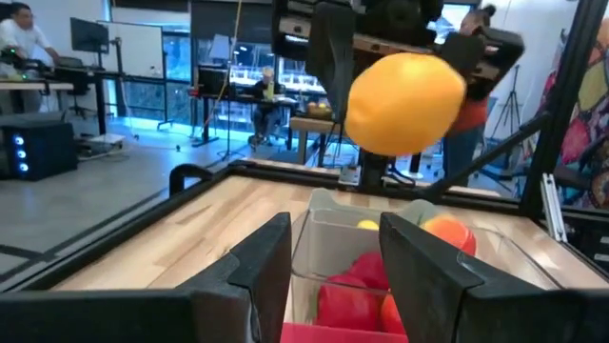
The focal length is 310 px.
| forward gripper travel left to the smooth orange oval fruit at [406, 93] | 2.5 in |
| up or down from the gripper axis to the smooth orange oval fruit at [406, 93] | Up |
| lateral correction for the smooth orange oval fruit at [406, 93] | Right |
